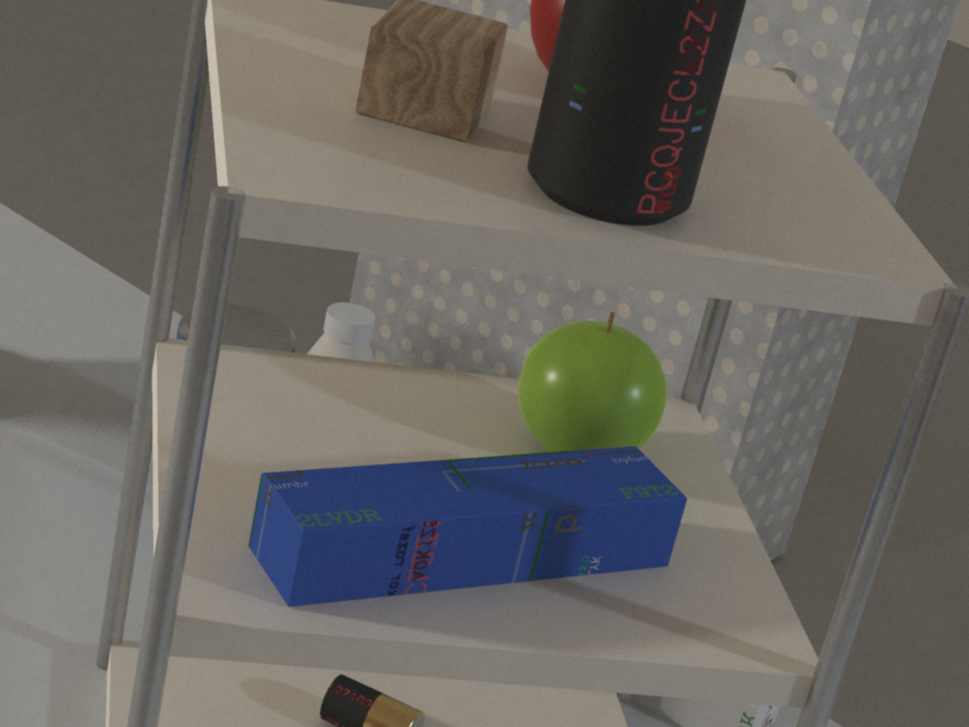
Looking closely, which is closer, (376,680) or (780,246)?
(780,246)

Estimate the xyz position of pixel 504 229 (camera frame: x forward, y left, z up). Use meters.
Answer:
(0.763, -0.007, 0.050)

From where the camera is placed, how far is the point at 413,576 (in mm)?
870

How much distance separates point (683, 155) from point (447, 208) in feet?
0.304

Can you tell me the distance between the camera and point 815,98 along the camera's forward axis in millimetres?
2467

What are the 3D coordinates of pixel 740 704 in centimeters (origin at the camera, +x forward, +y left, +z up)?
(116.2, -14.6, -19.4)

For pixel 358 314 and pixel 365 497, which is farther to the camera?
pixel 358 314

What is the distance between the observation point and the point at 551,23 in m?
0.884

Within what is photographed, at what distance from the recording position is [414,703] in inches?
44.33

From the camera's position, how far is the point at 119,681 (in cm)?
108.9

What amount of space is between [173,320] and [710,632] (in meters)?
0.718

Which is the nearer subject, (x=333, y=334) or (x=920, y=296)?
(x=920, y=296)

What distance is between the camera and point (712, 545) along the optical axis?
966 mm

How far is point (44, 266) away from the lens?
155.3cm

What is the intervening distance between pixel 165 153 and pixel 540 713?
279.9 cm

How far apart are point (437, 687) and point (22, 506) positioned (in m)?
0.293

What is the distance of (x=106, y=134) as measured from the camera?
3.828 m

